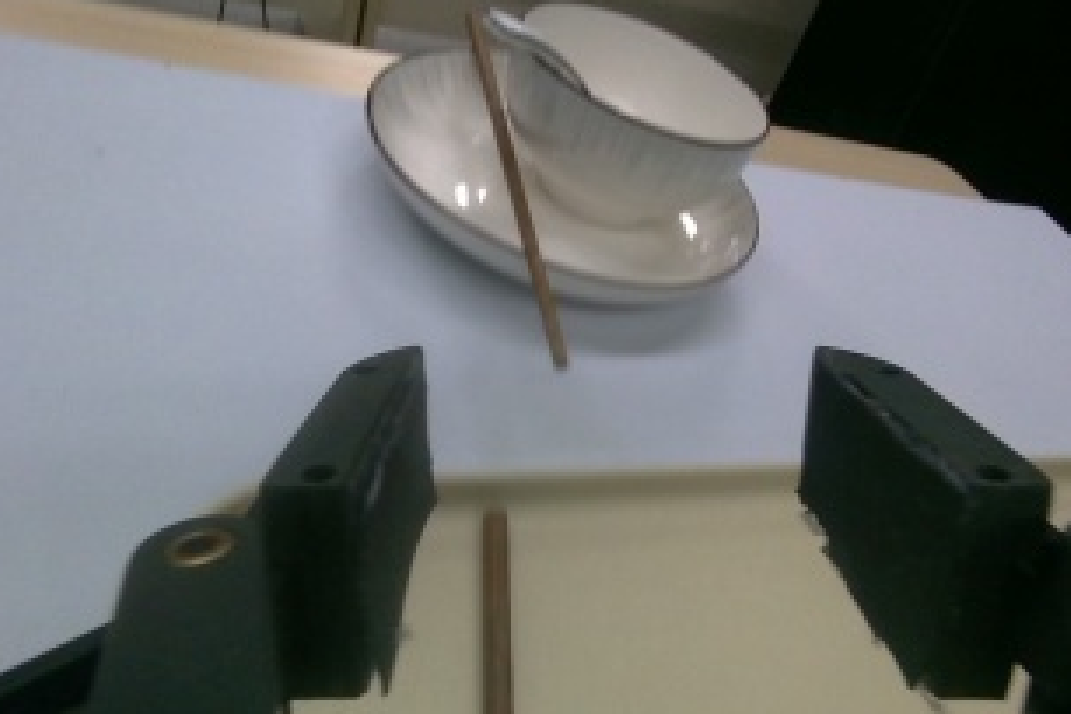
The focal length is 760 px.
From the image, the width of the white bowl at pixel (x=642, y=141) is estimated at 10.2 cm.
